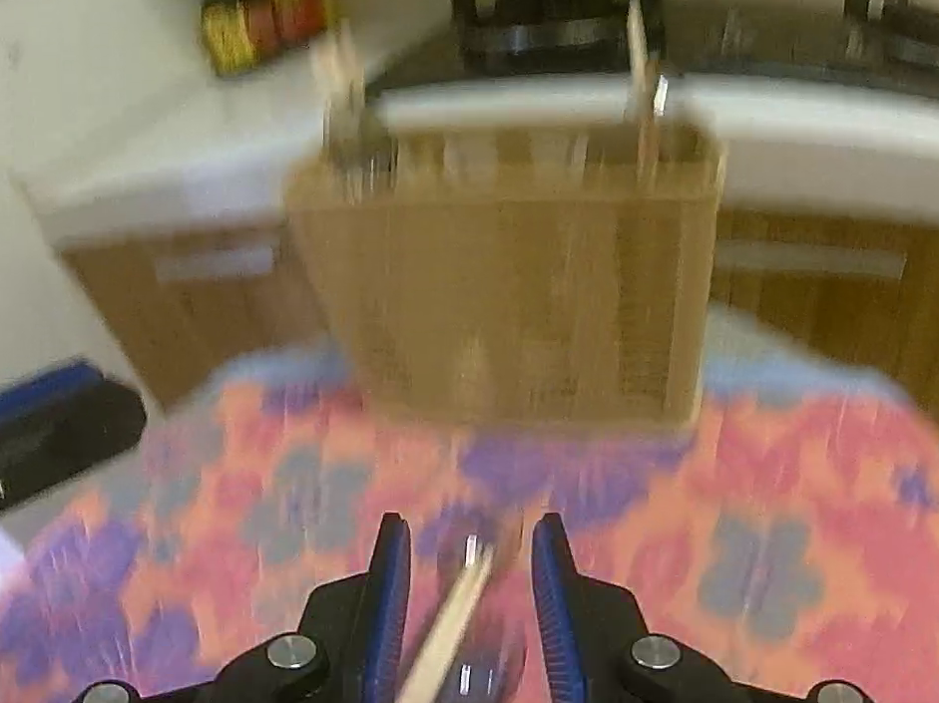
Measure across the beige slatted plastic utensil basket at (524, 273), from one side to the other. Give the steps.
Real size ≈ 14.9 cm
Edges: (504, 129), (504, 424)
Size in pixels = 424 - 129 = 295 px
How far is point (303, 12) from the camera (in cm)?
74.0
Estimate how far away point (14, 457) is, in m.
0.101
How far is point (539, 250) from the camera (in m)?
0.236
